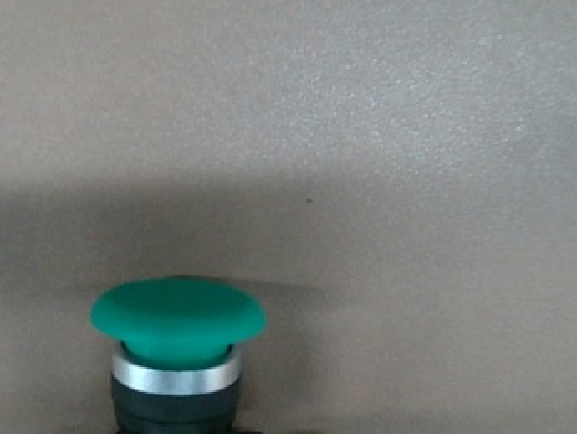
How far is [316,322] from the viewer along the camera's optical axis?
0.526ft

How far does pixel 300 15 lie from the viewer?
0.154 meters

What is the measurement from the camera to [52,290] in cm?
15.7

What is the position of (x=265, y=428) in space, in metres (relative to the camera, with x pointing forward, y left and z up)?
(0.163, 0.006, -0.054)

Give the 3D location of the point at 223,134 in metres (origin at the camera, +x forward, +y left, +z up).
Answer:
(0.155, 0.016, 0.020)

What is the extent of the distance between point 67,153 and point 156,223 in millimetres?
28

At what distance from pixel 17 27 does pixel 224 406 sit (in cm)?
10.2

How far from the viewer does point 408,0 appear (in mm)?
154

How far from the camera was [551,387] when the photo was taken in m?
0.163

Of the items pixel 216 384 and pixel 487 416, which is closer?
pixel 216 384

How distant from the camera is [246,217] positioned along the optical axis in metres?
0.157

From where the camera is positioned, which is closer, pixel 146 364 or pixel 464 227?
pixel 146 364

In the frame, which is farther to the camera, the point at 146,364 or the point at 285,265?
the point at 285,265

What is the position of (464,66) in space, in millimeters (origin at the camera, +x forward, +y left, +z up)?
(156, -41, 35)

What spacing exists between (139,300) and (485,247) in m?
0.083

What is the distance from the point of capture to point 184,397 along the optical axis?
0.139 metres

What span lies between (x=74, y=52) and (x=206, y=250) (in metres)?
0.057

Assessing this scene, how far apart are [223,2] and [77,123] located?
0.045 meters

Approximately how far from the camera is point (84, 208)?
0.156 m

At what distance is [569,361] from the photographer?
6.42 inches

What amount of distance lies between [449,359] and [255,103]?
7.9 centimetres
